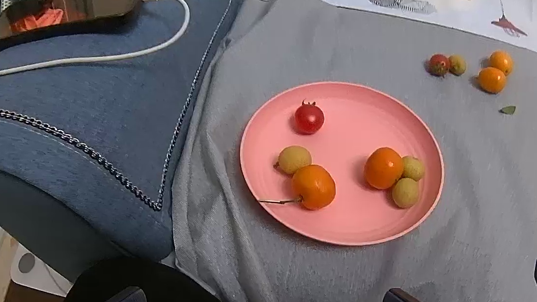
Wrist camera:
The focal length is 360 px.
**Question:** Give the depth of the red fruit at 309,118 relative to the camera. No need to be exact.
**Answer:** Estimated at 0.36 meters.

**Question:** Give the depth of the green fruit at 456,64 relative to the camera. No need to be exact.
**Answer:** Estimated at 0.43 meters.

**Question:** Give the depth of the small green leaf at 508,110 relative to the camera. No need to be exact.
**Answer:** Estimated at 0.40 meters.

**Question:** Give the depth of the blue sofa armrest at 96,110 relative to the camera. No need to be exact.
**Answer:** Estimated at 0.23 meters.

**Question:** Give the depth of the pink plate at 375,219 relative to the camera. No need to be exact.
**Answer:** Estimated at 0.32 meters.

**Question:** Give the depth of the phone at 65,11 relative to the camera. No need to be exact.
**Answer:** Estimated at 0.25 meters.

